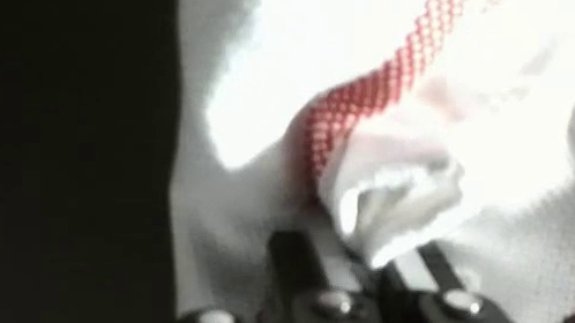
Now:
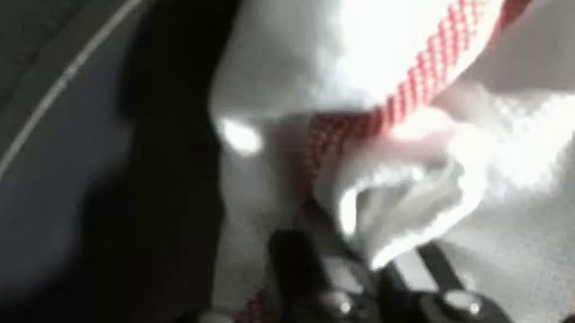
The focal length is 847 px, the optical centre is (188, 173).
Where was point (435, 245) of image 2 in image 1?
moved
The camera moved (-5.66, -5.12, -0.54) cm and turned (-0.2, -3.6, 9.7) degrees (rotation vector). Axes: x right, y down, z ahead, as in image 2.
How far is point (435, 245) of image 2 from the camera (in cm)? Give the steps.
Same point in image 1: it moved, so can't triangulate
Estimated depth ~ 15.6 cm
